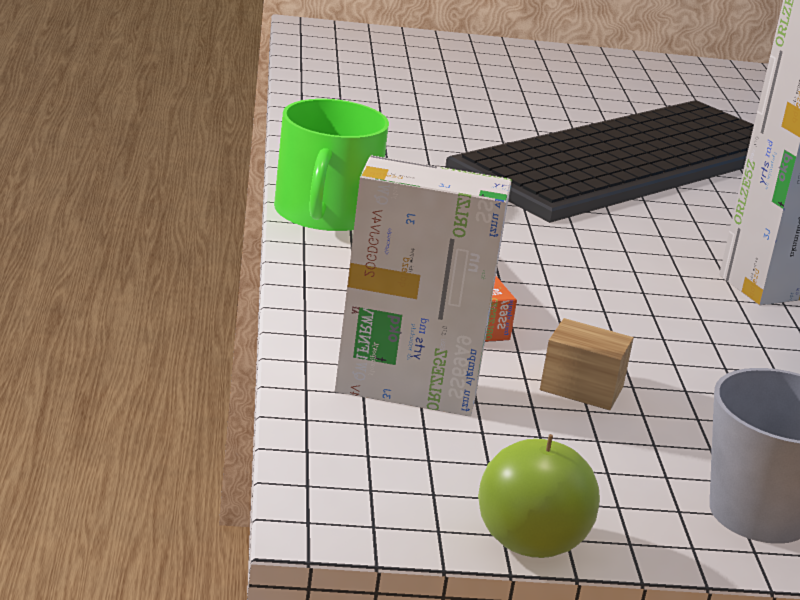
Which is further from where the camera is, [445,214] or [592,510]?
[445,214]

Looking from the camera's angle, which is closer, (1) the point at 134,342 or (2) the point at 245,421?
(2) the point at 245,421

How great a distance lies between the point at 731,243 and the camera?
129.4cm

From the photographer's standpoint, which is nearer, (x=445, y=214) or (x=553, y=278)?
(x=445, y=214)

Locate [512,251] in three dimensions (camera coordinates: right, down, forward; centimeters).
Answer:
(9.1, -3.9, 130.6)

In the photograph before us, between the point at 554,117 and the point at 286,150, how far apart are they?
406 mm

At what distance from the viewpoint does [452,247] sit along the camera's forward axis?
39.82 inches

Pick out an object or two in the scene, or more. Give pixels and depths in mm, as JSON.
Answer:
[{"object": "block", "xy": [586, 363], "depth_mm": 1084}, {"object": "mug", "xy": [325, 160], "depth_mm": 1248}]

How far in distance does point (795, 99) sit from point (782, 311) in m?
0.169

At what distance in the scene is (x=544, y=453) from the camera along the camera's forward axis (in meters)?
0.909

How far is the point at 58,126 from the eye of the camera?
327.1 cm

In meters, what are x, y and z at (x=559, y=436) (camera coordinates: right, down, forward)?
(0.104, 0.089, 1.054)

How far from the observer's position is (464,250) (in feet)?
3.317

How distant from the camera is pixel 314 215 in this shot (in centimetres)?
126.0

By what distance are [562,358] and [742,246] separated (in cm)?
26.5

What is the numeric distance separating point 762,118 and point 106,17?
2.923 meters

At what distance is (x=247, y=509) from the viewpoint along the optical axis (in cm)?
209.8

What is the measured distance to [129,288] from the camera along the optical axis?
2.674 m
